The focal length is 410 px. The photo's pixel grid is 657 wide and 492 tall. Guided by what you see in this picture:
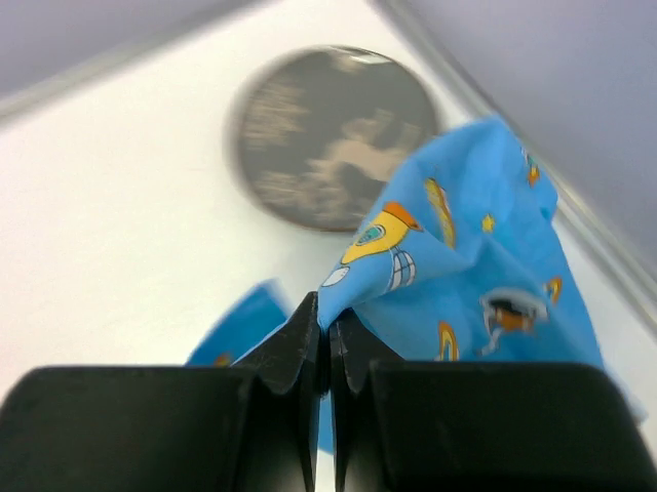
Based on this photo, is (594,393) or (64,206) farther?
(64,206)

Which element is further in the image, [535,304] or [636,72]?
[636,72]

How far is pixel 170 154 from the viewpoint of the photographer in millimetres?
430

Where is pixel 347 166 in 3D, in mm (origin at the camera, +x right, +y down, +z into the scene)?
(23, -78, 407)

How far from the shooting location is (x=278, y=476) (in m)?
0.05

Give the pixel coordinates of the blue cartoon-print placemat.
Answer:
[462,278]

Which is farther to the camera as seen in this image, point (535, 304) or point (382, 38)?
point (382, 38)

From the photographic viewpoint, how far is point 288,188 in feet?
1.31

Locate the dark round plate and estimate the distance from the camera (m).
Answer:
(334, 134), 0.419 m

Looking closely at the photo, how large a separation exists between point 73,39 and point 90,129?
104mm

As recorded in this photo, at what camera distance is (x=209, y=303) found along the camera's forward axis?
37.7 centimetres

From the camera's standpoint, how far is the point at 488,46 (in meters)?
0.43

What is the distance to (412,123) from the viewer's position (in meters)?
0.42

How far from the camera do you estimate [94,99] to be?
0.46 m

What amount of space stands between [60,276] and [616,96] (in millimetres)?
532

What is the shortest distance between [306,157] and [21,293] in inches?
12.18

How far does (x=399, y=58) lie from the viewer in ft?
1.50

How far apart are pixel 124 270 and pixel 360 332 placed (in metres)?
0.35

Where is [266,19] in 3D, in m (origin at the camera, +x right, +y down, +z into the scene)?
(-0.071, -0.272, 0.486)
